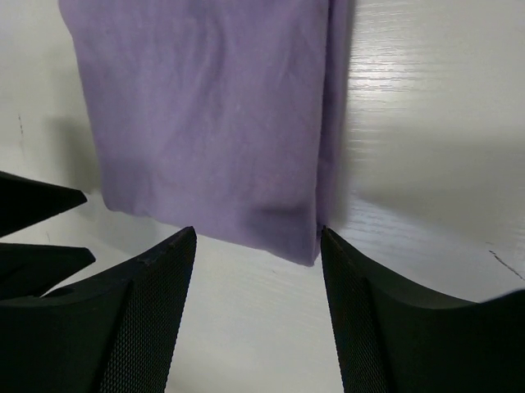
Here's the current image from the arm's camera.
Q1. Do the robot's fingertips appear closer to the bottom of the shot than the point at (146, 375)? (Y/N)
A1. N.

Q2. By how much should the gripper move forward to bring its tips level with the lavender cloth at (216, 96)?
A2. It's 7.5 cm.

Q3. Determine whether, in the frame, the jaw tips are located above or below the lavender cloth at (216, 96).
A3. The jaw tips appear below the lavender cloth at (216, 96) in the frame.

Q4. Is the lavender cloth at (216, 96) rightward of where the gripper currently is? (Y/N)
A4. N.

